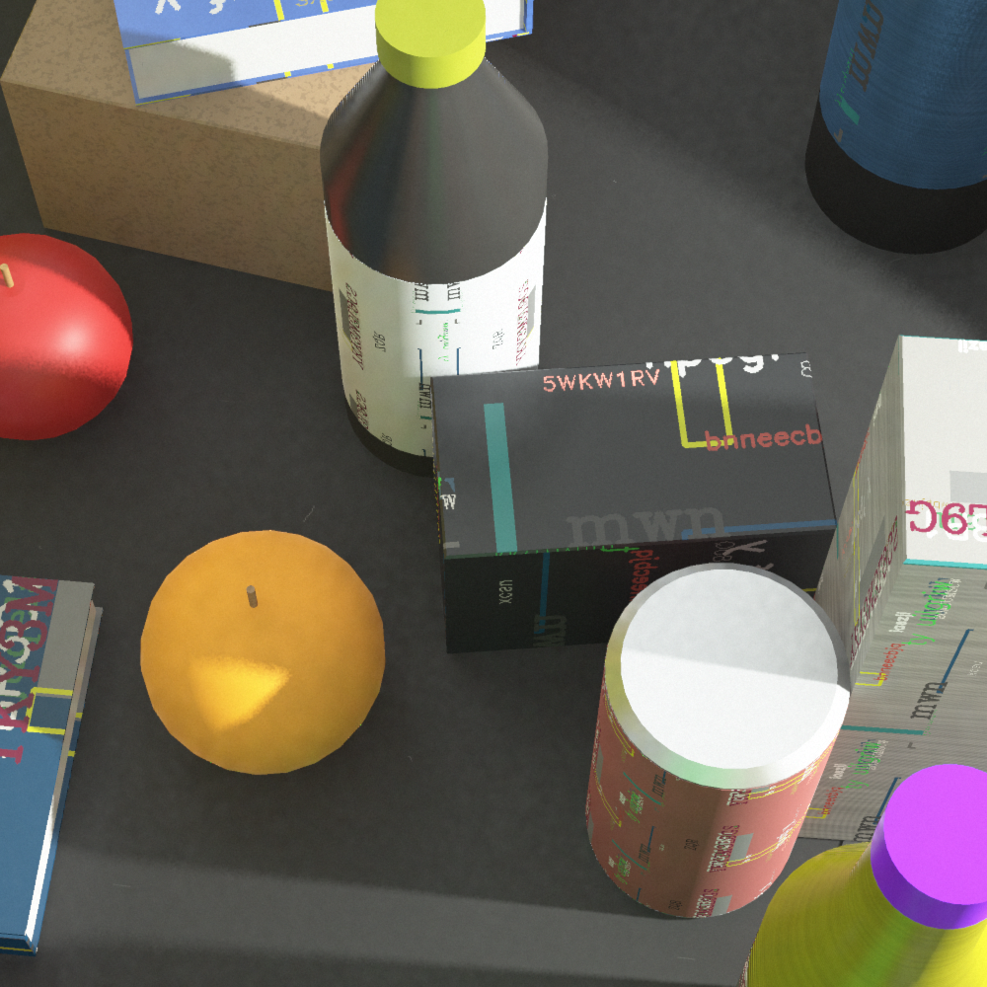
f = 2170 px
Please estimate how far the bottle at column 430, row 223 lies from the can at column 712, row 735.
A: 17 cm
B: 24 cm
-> A
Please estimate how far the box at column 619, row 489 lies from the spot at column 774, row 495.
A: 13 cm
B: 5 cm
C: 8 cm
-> B
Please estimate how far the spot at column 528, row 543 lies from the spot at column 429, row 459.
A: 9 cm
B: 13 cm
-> A
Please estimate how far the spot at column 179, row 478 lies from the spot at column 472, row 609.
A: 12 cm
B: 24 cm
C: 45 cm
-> A
